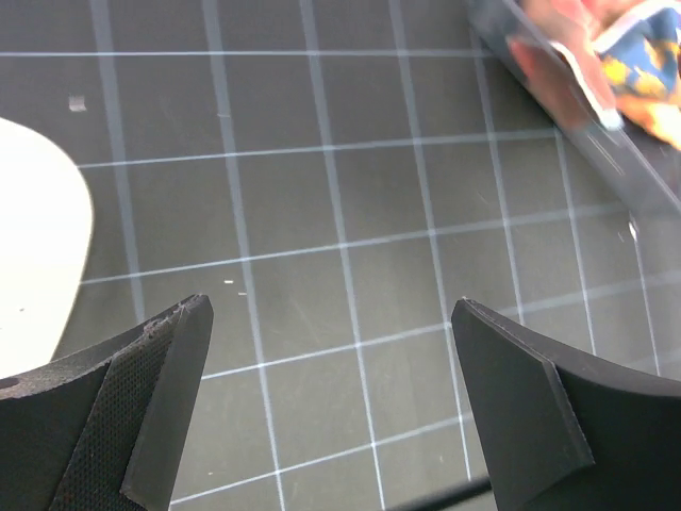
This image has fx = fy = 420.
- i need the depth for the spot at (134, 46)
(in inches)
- 16.1 in
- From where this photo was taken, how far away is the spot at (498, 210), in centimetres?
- 51.3 cm
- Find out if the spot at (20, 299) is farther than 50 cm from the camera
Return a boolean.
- false
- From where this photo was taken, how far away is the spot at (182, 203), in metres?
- 0.410 m
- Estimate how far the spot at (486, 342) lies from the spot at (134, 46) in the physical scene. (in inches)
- 17.6 in
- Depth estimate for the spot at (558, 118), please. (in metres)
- 0.524 m
